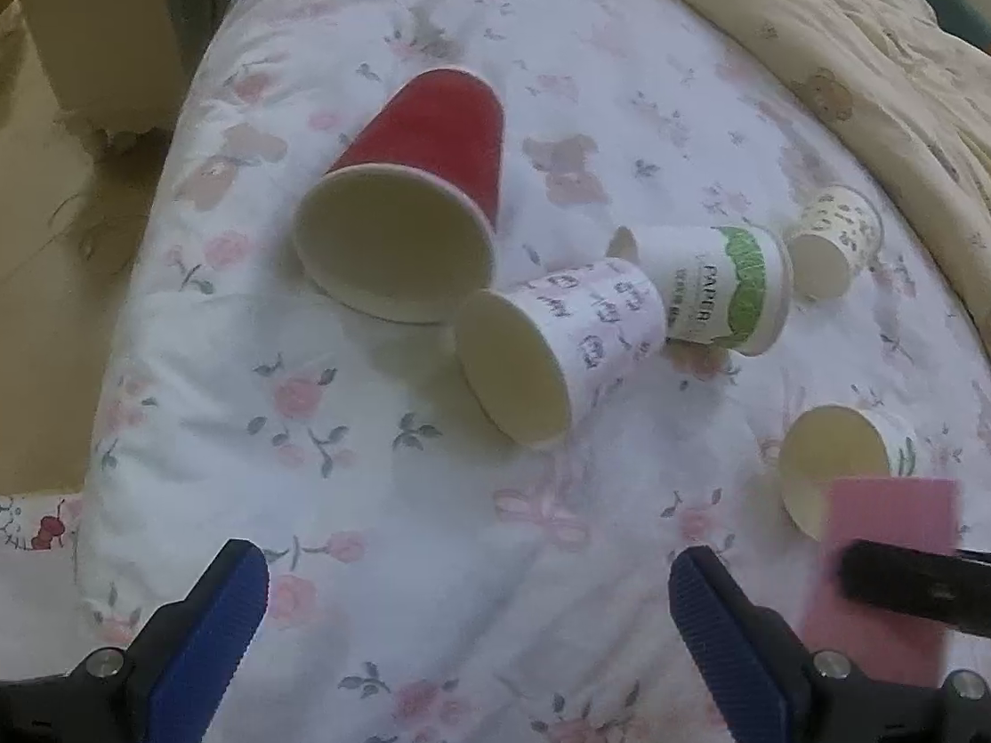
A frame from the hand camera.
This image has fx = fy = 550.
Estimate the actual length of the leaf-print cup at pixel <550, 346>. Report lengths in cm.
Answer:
8.9 cm
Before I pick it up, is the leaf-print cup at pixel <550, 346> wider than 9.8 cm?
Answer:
Nope
